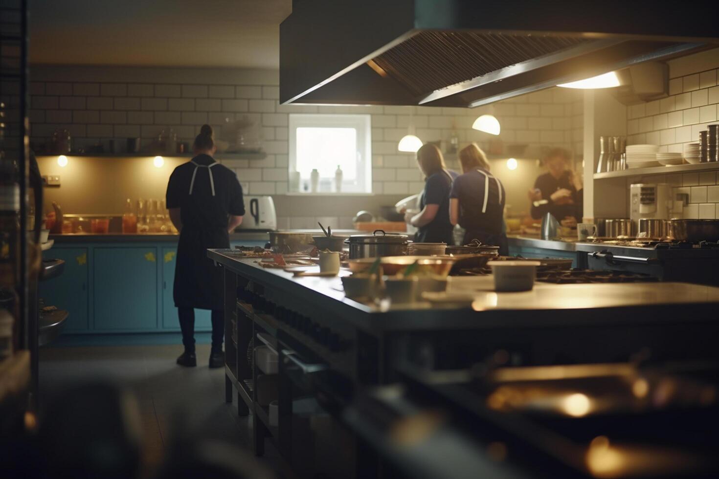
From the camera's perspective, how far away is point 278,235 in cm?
444

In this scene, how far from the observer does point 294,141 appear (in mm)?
8156

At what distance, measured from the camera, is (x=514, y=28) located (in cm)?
242

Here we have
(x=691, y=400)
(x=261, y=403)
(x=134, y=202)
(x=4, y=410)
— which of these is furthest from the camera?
(x=134, y=202)

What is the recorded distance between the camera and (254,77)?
7.85 metres

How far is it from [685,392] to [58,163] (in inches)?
296

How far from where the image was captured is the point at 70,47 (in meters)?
6.81

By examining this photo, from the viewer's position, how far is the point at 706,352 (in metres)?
2.17

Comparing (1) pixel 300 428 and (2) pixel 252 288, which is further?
(2) pixel 252 288

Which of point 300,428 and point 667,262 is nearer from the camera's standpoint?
point 300,428

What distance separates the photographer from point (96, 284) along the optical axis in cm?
692

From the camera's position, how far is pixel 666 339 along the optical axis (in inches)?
84.0

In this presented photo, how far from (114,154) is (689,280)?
524 cm

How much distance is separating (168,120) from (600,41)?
19.0 ft

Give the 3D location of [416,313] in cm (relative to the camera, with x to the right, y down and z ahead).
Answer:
(14, 17, 188)

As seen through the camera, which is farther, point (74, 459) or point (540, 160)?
point (540, 160)

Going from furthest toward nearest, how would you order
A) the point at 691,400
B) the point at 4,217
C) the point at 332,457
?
1. the point at 332,457
2. the point at 4,217
3. the point at 691,400

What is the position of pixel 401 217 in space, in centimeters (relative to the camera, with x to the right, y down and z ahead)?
(42, -22, 792)

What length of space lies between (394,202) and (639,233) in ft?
9.66

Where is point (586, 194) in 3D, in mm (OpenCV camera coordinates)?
(1957, -386, 6844)

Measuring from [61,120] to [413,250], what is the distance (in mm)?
5437

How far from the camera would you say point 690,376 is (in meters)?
1.84

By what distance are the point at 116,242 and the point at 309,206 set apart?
6.61 feet
